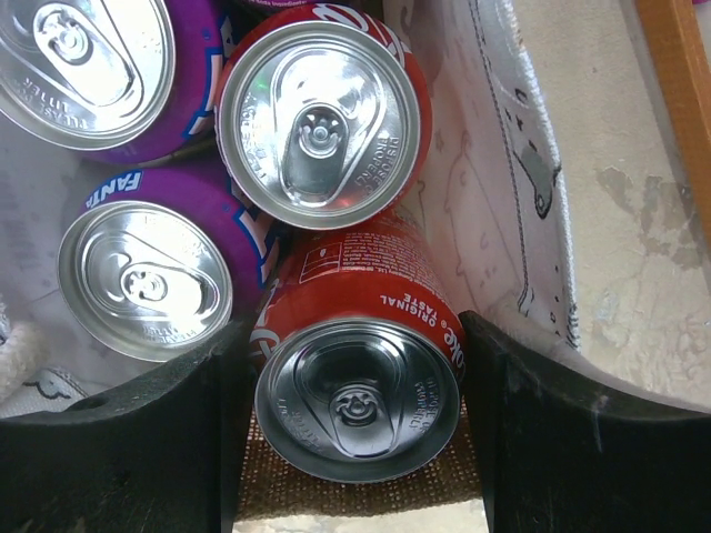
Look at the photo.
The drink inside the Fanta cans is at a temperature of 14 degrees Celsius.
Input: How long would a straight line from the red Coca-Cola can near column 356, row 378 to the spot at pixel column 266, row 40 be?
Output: 85 millimeters.
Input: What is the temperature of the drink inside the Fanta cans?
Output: The drink inside the Fanta cans is at 14 degrees Celsius.
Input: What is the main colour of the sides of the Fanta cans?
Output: The sides of the Fanta cans are purple.
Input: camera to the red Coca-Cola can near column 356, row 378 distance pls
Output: 106 millimeters.
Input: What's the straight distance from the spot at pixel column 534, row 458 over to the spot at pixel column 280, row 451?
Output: 63 millimeters.
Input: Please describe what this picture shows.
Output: The picture shows several Coca-Cola and Fanta drink cans in a fabric container, with one Coca-Cola can positioned between two gripper fingers.
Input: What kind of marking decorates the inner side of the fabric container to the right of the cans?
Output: Dark cartoon-like line drawings
